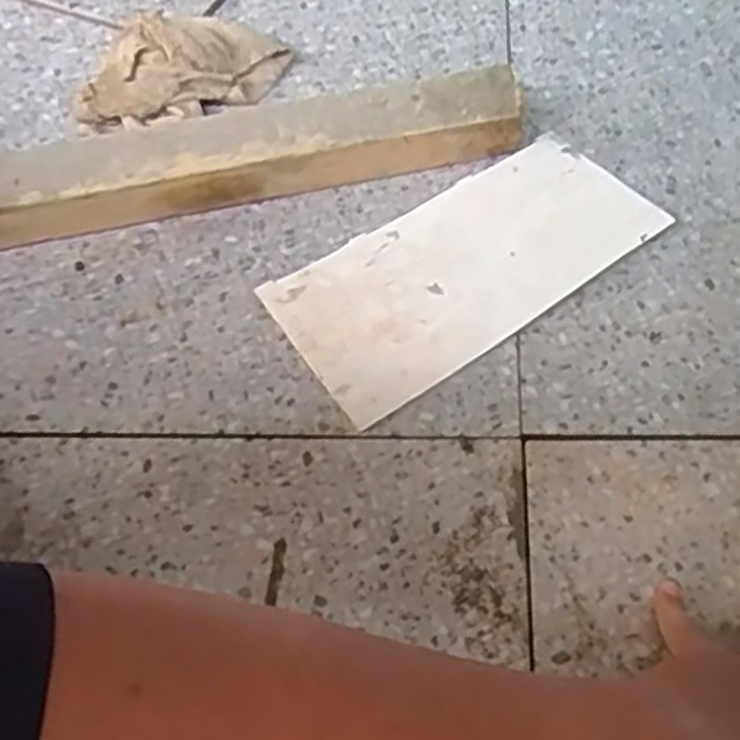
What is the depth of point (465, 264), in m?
0.590
